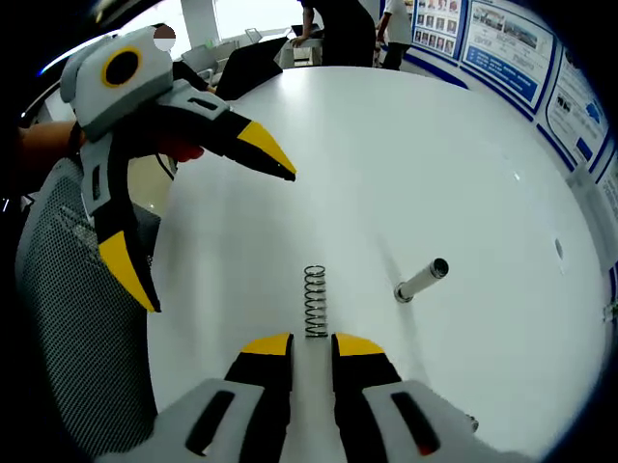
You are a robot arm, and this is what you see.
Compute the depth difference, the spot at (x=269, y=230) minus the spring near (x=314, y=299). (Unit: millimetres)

31

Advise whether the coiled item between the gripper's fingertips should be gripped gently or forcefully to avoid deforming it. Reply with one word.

Gently

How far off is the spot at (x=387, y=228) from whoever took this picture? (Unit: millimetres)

175

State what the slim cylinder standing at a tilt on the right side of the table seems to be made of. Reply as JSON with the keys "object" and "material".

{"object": "slim cylinder", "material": "metal"}

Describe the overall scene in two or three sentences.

A white tabletop holds a small coiled spring and a slim metallic cylinder with a dark end, while a gripper with yellow-tipped fingers reaches in from the bottom edge. A second, similar gripper is on the left, next to a dark mesh surface. In the background, people stand near the far side of the table, and blue and white posters hang on the wall at right.

